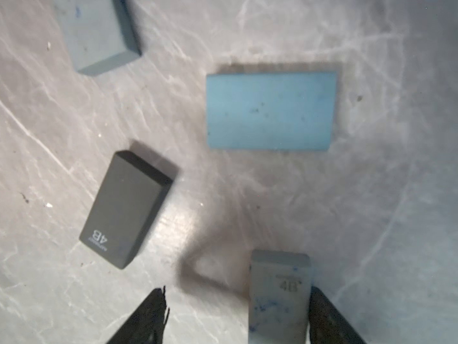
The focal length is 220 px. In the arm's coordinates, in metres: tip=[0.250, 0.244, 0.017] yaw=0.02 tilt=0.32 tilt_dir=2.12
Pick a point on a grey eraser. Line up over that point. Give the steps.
Grey eraser: pixel (278, 306)
Going straight down, the gripper lands at: (239, 290)
Offset right in the image ≈ 0.018 m
Offset up in the image ≈ 0.002 m
Image right, in the arm's axes = (cos(yaw), sin(yaw)) = (cos(0.02), sin(0.02)) = (1.000, 0.020)
Image up, in the arm's axes = (-sin(yaw), cos(yaw)) = (-0.020, 1.000)
Move = offset right × image right + offset up × image up = 0.018 × (1.000, 0.020) + 0.002 × (-0.020, 1.000) = (0.018, 0.002) m
Target = tip + move = (0.250, 0.244) + (0.018, 0.002) = (0.268, 0.246) m
Length of the move = √(0.018² + 0.002²) = 0.018 m
Lined up before the move (within 0.02 m)? 0.018 < 0.02, so yes
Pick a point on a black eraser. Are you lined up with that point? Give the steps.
Black eraser: pixel (125, 209)
Going straight down, the gripper lands at: (239, 290)
Offset right in the image ≈ -0.047 m
Offset up in the image ≈ 0.037 m
Image right, in the arm's axes = (cos(yaw), sin(yaw)) = (cos(0.02), sin(0.02)) = (1.000, 0.020)
Image up, in the arm's axes = (-sin(yaw), cos(yaw)) = (-0.020, 1.000)
Move = offset right × image right + offset up × image up = -0.047 × (1.000, 0.020) + 0.037 × (-0.020, 1.000) = (-0.048, 0.036) m
Target = tip + move = (0.250, 0.244) + (-0.048, 0.036) = (0.202, 0.280) m
Length of the move = √((-0.048)² + 0.036²) = 0.060 m
Lined up (within 0.02 m)? 0.060 ≥ 0.02, so no
